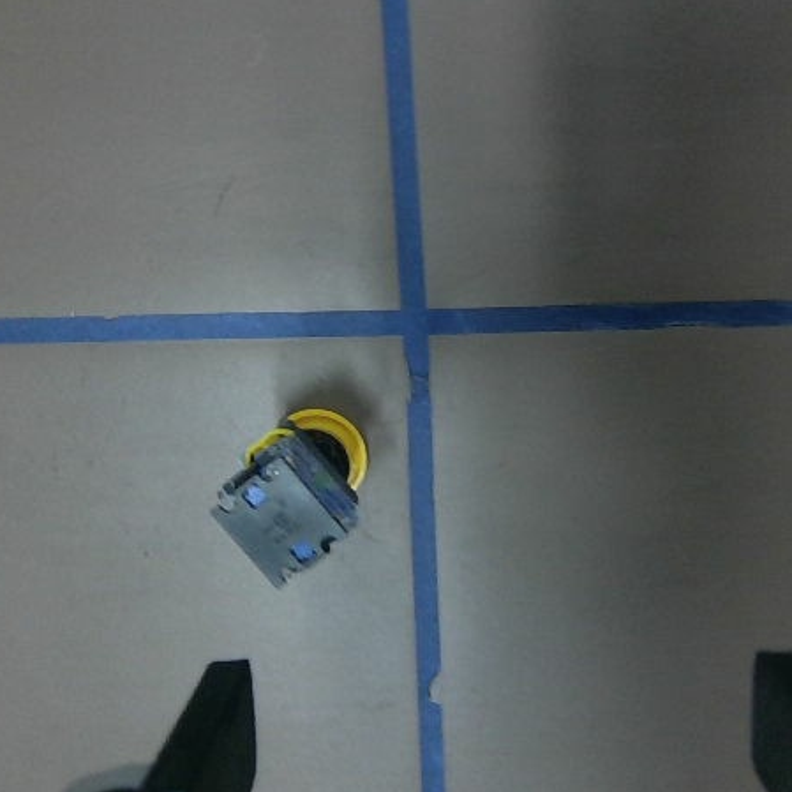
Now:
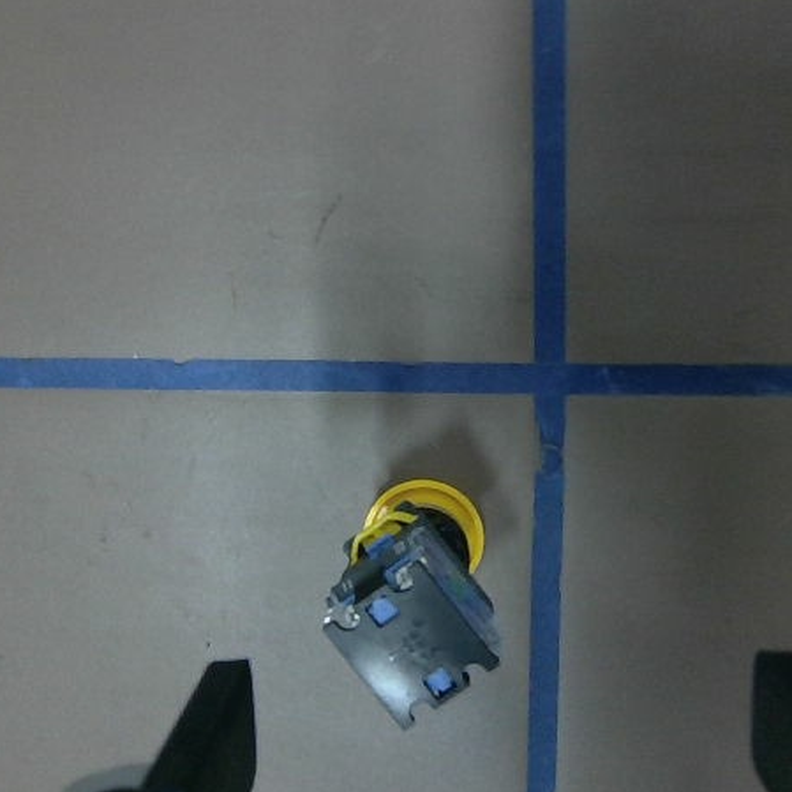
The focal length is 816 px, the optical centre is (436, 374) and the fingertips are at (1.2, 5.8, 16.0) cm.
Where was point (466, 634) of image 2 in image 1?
[322, 513]
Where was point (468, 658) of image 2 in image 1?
[324, 533]
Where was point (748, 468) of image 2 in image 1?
[582, 391]
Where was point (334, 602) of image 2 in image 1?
[223, 495]
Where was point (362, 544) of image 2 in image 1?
[253, 454]
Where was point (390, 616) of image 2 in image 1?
[261, 500]
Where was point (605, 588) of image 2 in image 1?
[471, 495]
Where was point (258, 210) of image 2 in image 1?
[167, 191]
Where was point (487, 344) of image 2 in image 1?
[361, 295]
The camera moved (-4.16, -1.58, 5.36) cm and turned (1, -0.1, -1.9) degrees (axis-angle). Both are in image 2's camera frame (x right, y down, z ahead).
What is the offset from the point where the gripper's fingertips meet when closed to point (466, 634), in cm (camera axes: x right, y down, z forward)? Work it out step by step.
In image 1: (322, 513)
Lens distortion: small
Corrected for the turn = (322, 513) rotated by (-1, 0.1, 1.9) degrees = (318, 524)
Disparity in x = 318 - 466 = -148 px
Pixels from centre = 318 - 436 = -118 px
Depth = (focal length * move right - pixels from centre * move ahead) / disparity = (816 * (-4.16) - (-118) * 5.36) / (-148) = (-3394.56 - (-632.48)) / (-148) = -2762.08 / (-148) = 18.7 cm
Right of the camera = (x - centre x) * depth / focal length = (466 - 436) * 18.7 / 816 = 0.7 cm
Down from the camera = (y - centre y) * depth / focal length = (634 - 374) * 18.7 / 816 = 6.0 cm
From the fingertips = (right, down, depth) - fingertips = (0.7, 6.0, 18.7) - (1.2, 5.8, 16.0) = (-0.5, 0.2, 2.7) cm
Between the fingers? no
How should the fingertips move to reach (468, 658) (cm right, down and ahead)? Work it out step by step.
In image 1: (324, 533)
Lens distortion: small
Corrected for the turn = (324, 533) rotated by (-1, 0.1, 1.9) degrees = (320, 544)
Disparity in x = 320 - 468 = -148 px
Pixels from centre = 320 - 436 = -116 px
Depth = (focal length * move right - pixels from centre * move ahead) / disparity = (816 * (-4.16) - (-116) * 5.36) / (-148) = (-3394.56 - (-621.76)) / (-148) = -2772.8 / (-148) = 18.7 cm
Right of the camera = (x - centre x) * depth / focal length = (468 - 436) * 18.7 / 816 = 0.7 cm
Down from the camera = (y - centre y) * depth / focal length = (658 - 374) * 18.7 / 816 = 6.5 cm
From the fingertips = (right, down, depth) - fingertips = (0.7, 6.5, 18.7) - (1.2, 5.8, 16.0) = (-0.5, 0.7, 2.7) cm
Between the fingers? no
